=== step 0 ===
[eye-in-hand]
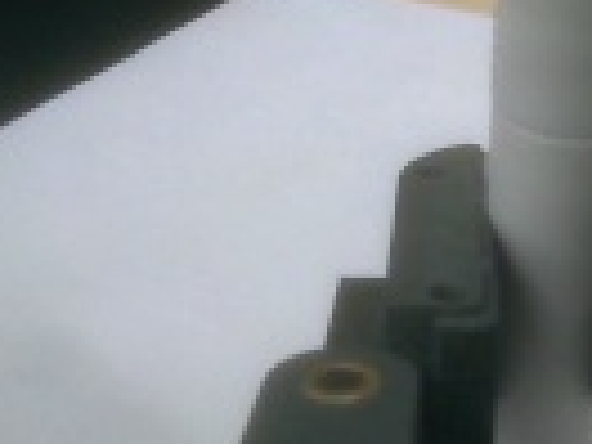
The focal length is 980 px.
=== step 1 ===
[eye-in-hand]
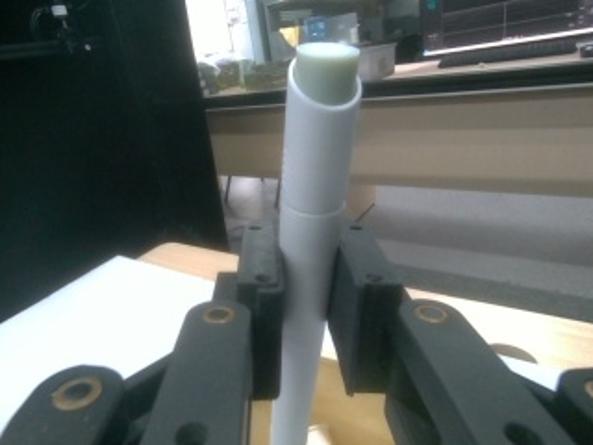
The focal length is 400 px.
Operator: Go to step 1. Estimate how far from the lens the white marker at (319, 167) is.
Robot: 7.4 centimeters
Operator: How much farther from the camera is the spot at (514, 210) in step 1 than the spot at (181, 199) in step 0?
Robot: 181.2 centimeters
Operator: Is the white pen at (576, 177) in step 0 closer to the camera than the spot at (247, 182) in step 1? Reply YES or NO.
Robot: YES
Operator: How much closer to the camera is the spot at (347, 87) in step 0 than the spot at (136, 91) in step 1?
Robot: 75.2 centimeters
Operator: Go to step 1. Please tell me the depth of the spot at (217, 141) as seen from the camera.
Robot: 200.7 centimeters
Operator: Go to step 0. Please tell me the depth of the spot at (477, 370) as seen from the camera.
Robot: 7.4 centimeters
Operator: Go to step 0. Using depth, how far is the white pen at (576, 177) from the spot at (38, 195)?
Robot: 44.1 centimeters
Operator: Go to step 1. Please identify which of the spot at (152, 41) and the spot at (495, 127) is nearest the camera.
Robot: the spot at (152, 41)
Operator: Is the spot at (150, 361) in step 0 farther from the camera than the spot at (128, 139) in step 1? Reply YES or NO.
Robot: NO
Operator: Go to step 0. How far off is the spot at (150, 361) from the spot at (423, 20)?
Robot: 26.8 centimeters
